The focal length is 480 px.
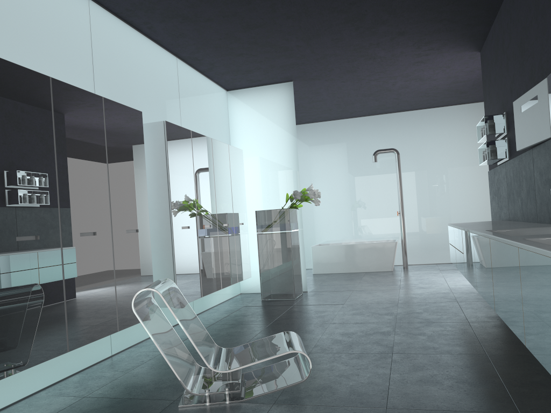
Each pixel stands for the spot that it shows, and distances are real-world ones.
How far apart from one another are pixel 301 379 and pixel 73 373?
226cm

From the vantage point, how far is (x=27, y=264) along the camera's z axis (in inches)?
136

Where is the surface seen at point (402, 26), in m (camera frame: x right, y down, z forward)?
(1.71, -2.56, 6.39)

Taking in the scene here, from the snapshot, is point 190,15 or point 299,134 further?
point 299,134

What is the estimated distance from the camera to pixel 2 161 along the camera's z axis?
3317mm

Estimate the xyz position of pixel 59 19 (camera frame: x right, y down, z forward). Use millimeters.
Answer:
(-2070, -1896, 4570)

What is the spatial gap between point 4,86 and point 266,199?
18.5 feet

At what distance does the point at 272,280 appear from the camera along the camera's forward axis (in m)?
7.84

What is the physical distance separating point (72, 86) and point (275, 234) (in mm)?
4356

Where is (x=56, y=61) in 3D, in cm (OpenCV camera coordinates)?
(-206, -146, 449)

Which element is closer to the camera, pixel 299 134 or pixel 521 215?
pixel 521 215

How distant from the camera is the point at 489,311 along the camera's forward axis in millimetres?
5905

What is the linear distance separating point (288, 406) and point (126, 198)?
2.61m

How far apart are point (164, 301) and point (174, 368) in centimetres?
49

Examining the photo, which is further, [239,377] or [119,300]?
[119,300]

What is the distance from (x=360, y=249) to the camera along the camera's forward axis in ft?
35.6

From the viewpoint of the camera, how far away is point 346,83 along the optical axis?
353 inches

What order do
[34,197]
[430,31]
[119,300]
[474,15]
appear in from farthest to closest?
[430,31]
[474,15]
[119,300]
[34,197]

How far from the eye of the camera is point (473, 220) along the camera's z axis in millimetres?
11316

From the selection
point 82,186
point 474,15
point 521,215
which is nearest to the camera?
point 82,186

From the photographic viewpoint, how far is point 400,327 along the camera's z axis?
5.39 metres

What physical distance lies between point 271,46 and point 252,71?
1095 millimetres

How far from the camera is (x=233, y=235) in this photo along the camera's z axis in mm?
7570
